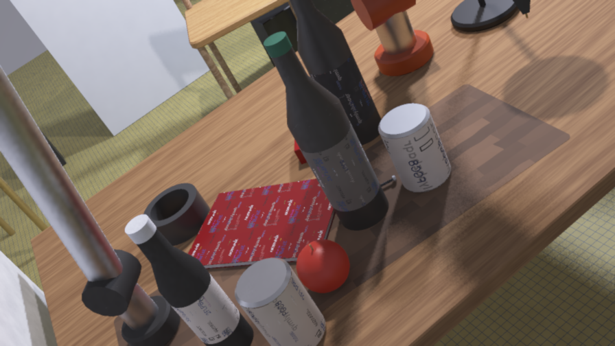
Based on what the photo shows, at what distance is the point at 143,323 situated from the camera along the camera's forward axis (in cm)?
87.0

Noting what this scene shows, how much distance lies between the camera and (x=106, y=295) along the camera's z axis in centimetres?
81.6

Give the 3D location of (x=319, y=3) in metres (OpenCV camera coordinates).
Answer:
(0.052, -0.733, 2.702)

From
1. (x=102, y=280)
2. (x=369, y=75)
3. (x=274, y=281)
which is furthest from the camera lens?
(x=369, y=75)

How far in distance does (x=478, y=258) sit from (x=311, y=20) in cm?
42.5

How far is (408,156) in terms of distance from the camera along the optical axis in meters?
0.851

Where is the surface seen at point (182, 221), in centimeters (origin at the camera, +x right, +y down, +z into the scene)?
(-20.7, 8.0, 103.6)

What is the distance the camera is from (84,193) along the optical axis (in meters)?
2.744

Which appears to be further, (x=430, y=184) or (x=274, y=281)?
(x=430, y=184)

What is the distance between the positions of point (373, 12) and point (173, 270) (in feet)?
1.957

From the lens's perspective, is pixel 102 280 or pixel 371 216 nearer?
pixel 102 280

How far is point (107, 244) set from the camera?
80.8cm

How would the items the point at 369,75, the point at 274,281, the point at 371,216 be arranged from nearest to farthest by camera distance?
the point at 274,281 < the point at 371,216 < the point at 369,75

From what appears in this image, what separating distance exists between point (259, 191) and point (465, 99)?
37.3 cm

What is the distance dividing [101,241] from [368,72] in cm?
64.1

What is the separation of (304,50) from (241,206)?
0.280m

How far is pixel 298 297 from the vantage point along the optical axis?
0.730 metres

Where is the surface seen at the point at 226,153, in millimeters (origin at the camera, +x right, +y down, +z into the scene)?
(-159, -38, 1221)

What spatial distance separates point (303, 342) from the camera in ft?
2.458

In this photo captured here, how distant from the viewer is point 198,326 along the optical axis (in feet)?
2.517

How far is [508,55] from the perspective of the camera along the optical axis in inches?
41.82

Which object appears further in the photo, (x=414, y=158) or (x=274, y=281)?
(x=414, y=158)

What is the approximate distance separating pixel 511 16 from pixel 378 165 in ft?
1.348
